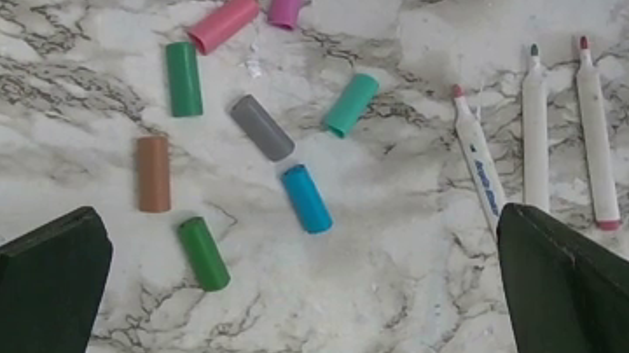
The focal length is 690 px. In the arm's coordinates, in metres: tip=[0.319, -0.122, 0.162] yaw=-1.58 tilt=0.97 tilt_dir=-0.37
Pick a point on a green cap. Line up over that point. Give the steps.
Green cap: pixel (194, 235)
Where the gripper would land: (156, 183)
Offset right in the image ≈ 0.016 m
Offset up in the image ≈ -0.022 m
Image right, in the arm's axes = (cos(yaw), sin(yaw)) = (cos(-1.58), sin(-1.58)) = (-0.009, -1.000)
Image up, in the arm's axes = (-sin(yaw), cos(yaw)) = (1.000, -0.009)
Move = offset right · image right + offset up · image up = 0.016 · (-0.009, -1.000) + (-0.022) · (1.000, -0.009) = (-0.022, -0.016) m
Goal = tip + move = (0.319, -0.122) + (-0.022, -0.016) = (0.297, -0.138) m
Distance to move = √((-0.022)² + (-0.016)²) = 0.027 m
Lined up to begin with (within 0.02 m)? 0.027 ≥ 0.02, so no
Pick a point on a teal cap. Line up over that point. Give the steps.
Teal cap: pixel (360, 89)
Where the gripper would land: (156, 183)
Offset right in the image ≈ 0.094 m
Offset up in the image ≈ 0.040 m
Image right, in the arm's axes = (cos(yaw), sin(yaw)) = (cos(-1.58), sin(-1.58)) = (-0.009, -1.000)
Image up, in the arm's axes = (-sin(yaw), cos(yaw)) = (1.000, -0.009)
Move = offset right · image right + offset up · image up = 0.094 · (-0.009, -1.000) + 0.040 · (1.000, -0.009) = (0.039, -0.094) m
Goal = tip + move = (0.319, -0.122) + (0.039, -0.094) = (0.358, -0.216) m
Distance to move = √(0.039² + (-0.094)²) = 0.102 m
Lined up to begin with (within 0.02 m)? 0.102 ≥ 0.02, so no
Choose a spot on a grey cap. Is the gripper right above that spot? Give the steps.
Grey cap: pixel (248, 116)
Where the gripper would land: (156, 183)
Offset right in the image ≈ 0.040 m
Offset up in the image ≈ 0.027 m
Image right, in the arm's axes = (cos(yaw), sin(yaw)) = (cos(-1.58), sin(-1.58)) = (-0.009, -1.000)
Image up, in the arm's axes = (-sin(yaw), cos(yaw)) = (1.000, -0.009)
Move = offset right · image right + offset up · image up = 0.040 · (-0.009, -1.000) + 0.027 · (1.000, -0.009) = (0.027, -0.040) m
Goal = tip + move = (0.319, -0.122) + (0.027, -0.040) = (0.346, -0.162) m
Distance to move = √(0.027² + (-0.040)²) = 0.048 m
Lined up (within 0.02 m)? 0.048 ≥ 0.02, so no
